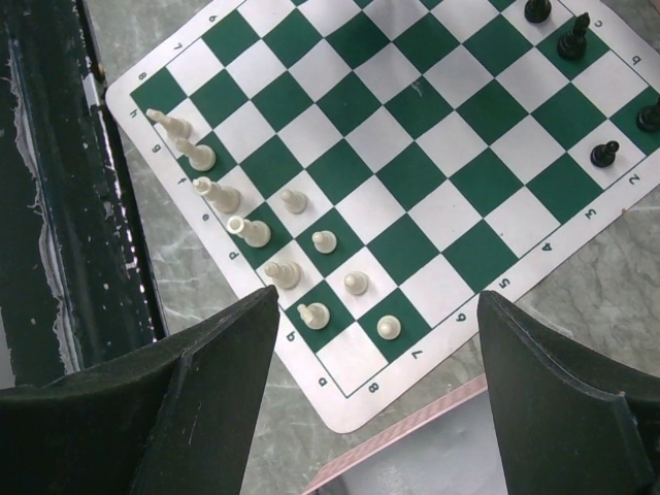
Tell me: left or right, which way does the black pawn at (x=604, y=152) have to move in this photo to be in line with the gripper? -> left
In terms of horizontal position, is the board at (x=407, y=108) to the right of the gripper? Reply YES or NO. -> YES
